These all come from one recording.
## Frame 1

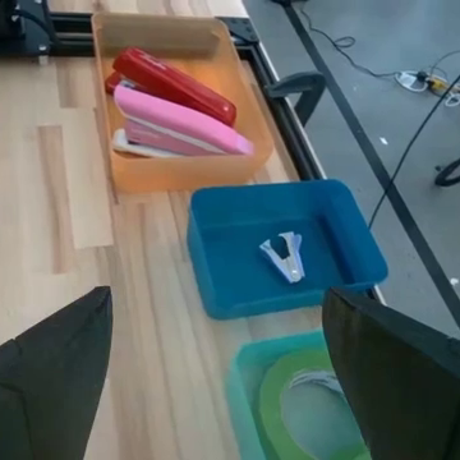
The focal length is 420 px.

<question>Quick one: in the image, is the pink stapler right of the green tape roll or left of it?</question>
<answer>Left</answer>
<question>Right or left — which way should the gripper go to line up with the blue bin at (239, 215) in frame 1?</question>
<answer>Right</answer>
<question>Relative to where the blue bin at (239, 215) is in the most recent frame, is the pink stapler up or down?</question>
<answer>Up</answer>
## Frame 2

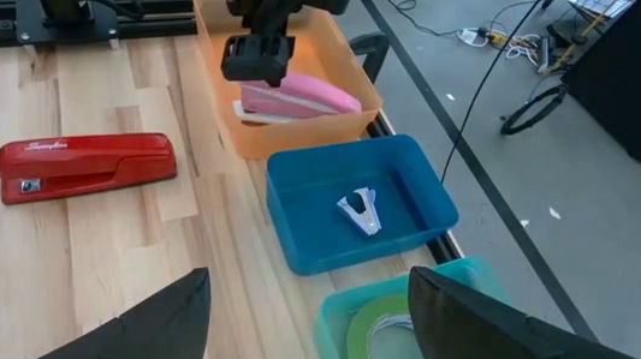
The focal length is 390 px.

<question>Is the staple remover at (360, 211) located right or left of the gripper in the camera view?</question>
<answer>Right</answer>
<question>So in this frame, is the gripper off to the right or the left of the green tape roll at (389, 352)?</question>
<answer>Left</answer>
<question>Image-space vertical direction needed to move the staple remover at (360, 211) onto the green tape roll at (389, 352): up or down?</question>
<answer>Down</answer>
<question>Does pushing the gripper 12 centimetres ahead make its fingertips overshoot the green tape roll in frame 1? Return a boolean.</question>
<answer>False</answer>
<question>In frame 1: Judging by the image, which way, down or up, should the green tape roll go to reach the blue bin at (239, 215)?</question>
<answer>Up</answer>
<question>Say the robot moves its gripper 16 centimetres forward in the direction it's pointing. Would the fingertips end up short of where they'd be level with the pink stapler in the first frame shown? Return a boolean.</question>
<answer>True</answer>
